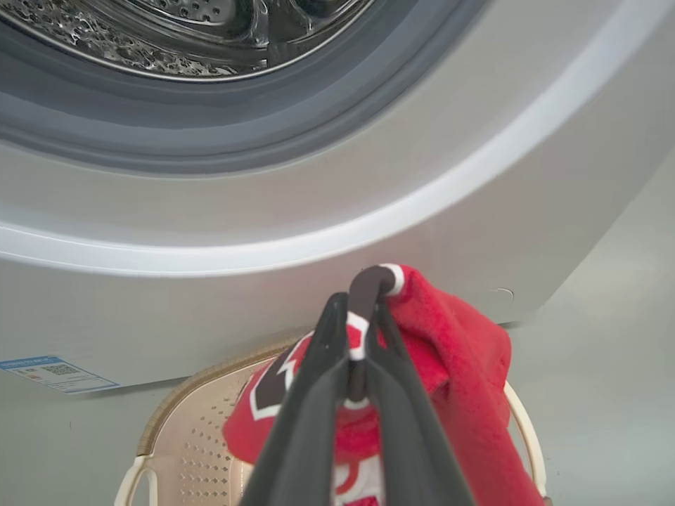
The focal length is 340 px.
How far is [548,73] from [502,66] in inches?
0.92

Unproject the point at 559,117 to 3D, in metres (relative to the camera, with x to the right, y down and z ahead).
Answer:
(0.115, -0.071, 0.173)

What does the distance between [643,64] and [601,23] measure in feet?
0.094

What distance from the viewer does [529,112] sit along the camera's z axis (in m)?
0.178

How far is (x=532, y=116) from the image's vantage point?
178 millimetres

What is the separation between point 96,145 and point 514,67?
0.720ft

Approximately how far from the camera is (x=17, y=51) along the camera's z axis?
0.153 m

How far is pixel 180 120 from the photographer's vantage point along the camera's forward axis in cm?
18.5

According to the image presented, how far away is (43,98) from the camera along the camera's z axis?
0.557ft

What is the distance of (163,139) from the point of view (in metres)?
0.192

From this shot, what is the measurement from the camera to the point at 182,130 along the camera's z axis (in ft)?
0.619

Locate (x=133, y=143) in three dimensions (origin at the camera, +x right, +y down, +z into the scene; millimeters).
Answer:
(-109, -59, 193)

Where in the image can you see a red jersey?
(461, 365)

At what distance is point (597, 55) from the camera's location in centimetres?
15.4

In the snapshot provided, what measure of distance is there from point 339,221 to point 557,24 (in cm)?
15.5
